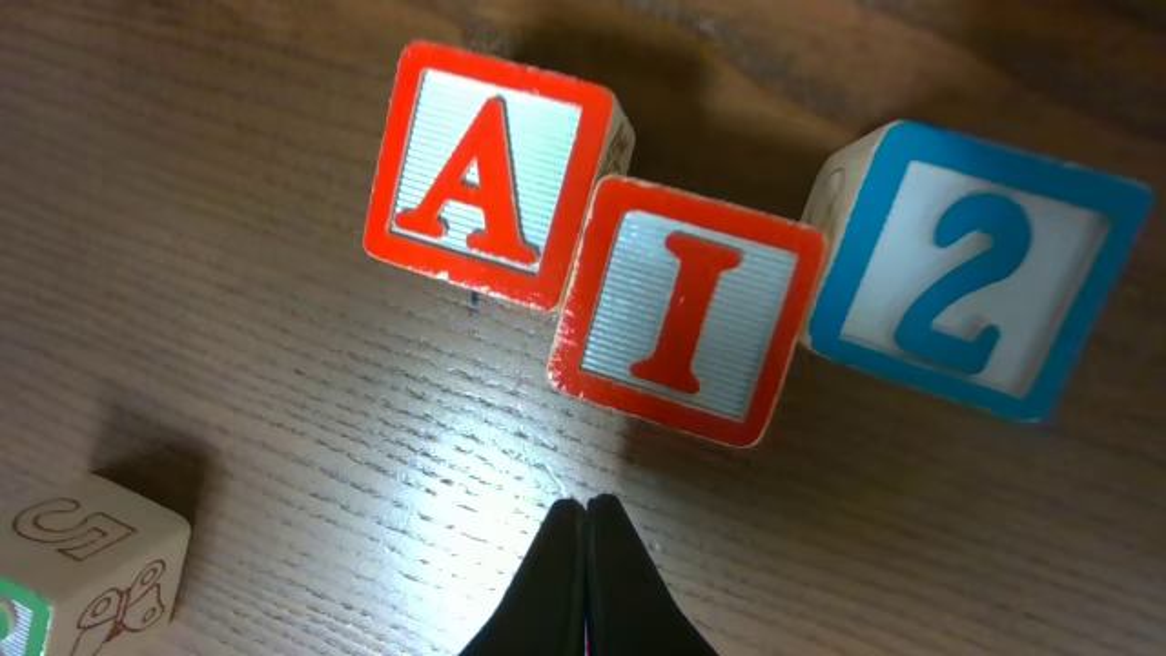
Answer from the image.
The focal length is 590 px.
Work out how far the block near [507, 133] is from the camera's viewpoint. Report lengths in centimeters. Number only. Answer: 7.7
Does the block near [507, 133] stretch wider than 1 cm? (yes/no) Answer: yes
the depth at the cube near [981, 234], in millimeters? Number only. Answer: 69
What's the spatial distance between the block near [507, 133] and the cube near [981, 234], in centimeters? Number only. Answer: 5.9
